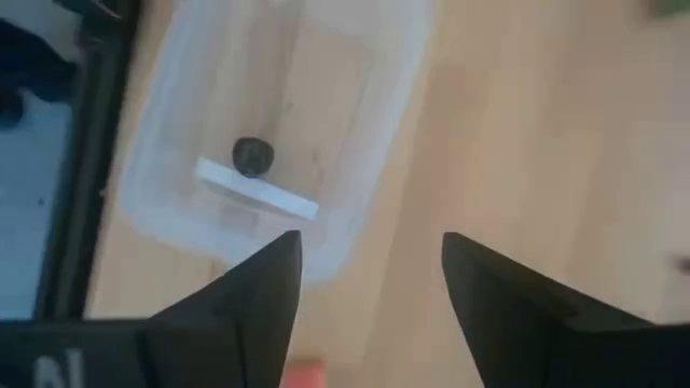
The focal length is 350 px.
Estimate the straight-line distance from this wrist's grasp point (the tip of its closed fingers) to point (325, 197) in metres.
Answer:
0.138

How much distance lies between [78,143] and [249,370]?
9.02 inches

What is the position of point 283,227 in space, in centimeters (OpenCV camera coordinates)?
(-4.1, 2.3, 24.2)

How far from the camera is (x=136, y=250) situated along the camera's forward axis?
0.230 metres

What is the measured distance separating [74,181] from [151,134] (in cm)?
5.6

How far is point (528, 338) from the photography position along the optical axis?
6.7 centimetres

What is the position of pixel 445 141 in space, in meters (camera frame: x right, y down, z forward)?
(0.075, -0.038, 0.254)

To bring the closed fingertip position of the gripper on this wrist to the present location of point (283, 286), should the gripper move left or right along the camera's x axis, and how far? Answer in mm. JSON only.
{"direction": "left", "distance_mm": 24}

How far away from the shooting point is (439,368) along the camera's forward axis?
264 mm

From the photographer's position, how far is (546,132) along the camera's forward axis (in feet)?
0.869

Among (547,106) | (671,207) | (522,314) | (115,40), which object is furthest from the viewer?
(671,207)

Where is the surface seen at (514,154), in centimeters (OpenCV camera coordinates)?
(12.9, -3.0, 26.2)

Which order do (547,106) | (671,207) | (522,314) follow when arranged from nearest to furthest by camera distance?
(522,314) → (547,106) → (671,207)

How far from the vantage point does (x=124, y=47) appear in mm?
218

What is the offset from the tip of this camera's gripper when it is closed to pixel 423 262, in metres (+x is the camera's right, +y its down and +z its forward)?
(0.048, 0.031, 0.148)

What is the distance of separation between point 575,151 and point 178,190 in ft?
0.961

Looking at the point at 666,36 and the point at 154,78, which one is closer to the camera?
the point at 154,78

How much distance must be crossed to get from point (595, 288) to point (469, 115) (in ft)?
0.574

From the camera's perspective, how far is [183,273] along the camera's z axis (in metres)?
0.235

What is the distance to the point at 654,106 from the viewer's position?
0.908 feet

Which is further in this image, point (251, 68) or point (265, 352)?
point (251, 68)

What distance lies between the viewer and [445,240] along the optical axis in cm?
10.6

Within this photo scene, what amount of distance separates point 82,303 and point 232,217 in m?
0.111

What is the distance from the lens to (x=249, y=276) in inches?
2.90

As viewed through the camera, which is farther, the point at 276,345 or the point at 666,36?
the point at 666,36

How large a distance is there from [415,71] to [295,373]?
0.231m

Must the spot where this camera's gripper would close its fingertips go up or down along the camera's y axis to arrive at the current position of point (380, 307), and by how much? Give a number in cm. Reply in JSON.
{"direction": "down", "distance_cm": 6.4}
